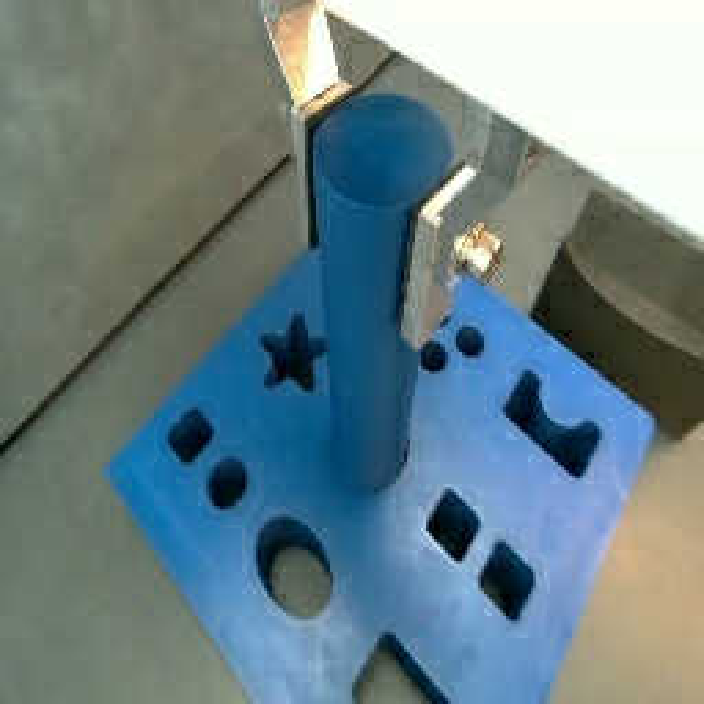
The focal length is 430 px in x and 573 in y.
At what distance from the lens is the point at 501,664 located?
20.0 cm

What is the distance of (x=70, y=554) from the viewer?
0.887 ft

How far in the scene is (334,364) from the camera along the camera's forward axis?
16.9 cm

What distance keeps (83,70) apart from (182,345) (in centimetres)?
16.9

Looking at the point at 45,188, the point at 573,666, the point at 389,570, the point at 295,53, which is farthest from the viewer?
the point at 45,188

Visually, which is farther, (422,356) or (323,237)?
(422,356)

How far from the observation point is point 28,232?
30.3 centimetres

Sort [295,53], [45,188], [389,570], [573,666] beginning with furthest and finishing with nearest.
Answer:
[45,188]
[573,666]
[389,570]
[295,53]

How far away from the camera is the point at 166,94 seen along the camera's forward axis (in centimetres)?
35.7

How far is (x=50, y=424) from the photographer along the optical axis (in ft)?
1.013

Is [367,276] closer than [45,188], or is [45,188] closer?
[367,276]

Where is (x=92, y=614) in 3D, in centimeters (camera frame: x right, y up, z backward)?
(-15.1, -11.7, -25.5)

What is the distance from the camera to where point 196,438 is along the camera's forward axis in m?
0.272

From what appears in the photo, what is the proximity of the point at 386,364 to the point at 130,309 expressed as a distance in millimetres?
272

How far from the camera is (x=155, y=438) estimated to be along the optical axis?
0.248m

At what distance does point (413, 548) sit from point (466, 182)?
0.508ft

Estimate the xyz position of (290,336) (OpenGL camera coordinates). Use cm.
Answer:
(-3.5, 0.9, -28.5)

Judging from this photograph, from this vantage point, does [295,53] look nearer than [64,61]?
Yes

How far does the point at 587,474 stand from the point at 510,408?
5.6 centimetres

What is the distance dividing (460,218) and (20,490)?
0.319 meters

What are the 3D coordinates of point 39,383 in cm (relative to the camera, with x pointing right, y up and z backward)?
(-22.0, -1.6, -30.9)

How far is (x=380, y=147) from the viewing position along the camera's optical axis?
0.124 meters
